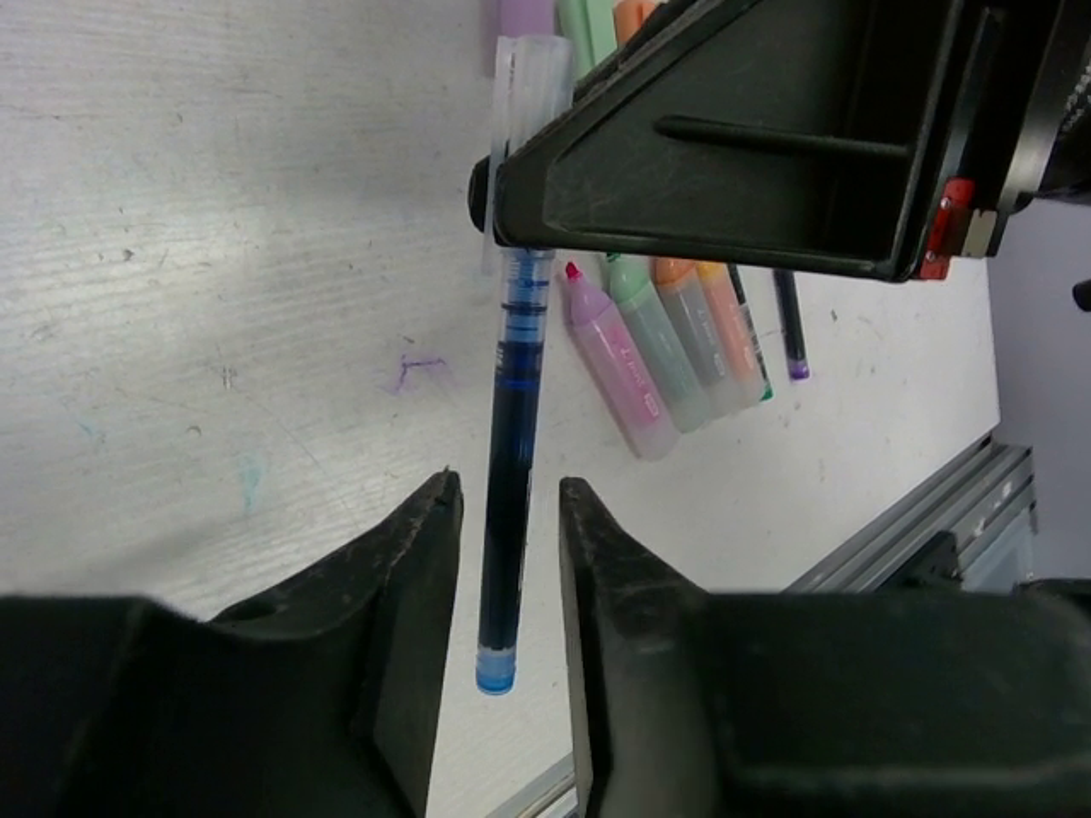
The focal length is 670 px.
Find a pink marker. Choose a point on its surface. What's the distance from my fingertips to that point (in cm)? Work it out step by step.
Where the fingertips would meet: pixel (508, 490), depth ≈ 14.9 cm
Pink marker: pixel (607, 348), depth ≈ 29.9 cm
Forward = object depth − fingertip depth = 29.9 − 14.9 = 15.0 cm
Right of the fingertips ≈ 3.9 cm
Down from the fingertips ≈ -4.7 cm
Total distance = √(forward² + right² + down²) = √(15.0² + 3.9² + (-4.7)²) = 16.2 cm
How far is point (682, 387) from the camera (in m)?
0.329
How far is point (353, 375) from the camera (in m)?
0.240
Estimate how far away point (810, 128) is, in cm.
13.0
